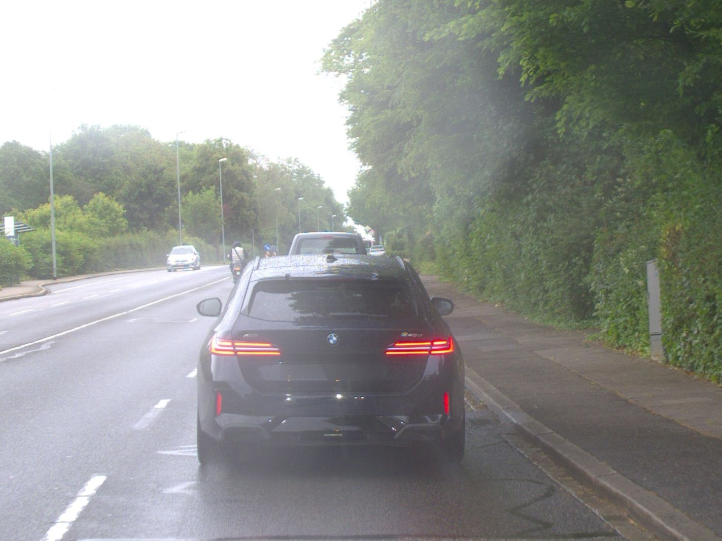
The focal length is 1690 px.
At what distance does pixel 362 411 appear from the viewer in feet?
35.0

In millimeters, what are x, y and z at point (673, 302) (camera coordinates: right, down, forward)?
(3436, 350, 18659)

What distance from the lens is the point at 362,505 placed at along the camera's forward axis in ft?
34.9

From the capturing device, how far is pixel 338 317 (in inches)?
423

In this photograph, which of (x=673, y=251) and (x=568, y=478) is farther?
(x=673, y=251)

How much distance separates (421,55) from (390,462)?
23.7 m

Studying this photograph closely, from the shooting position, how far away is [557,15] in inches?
759

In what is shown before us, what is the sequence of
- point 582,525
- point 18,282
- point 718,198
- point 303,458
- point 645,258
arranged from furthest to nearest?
point 18,282 > point 645,258 > point 718,198 > point 303,458 > point 582,525

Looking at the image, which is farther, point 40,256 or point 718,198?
point 40,256

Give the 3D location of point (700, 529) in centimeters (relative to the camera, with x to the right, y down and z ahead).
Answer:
(175, 133, 877)

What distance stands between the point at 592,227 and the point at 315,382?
54.4 ft

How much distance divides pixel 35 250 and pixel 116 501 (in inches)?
2578

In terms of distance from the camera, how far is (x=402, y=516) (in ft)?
35.1

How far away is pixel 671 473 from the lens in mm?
10641

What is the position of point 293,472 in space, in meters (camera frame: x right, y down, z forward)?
(-0.42, 1.28, 10.70)

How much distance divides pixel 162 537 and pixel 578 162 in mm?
20248

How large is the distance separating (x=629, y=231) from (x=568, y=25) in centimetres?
471

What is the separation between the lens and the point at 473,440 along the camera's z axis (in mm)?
10748

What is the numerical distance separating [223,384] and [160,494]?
818 mm

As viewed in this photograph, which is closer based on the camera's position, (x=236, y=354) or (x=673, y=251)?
(x=236, y=354)

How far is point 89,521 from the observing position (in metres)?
9.76

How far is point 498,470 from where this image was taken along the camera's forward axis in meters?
10.8

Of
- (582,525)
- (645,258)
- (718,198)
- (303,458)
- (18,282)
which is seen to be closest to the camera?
(582,525)
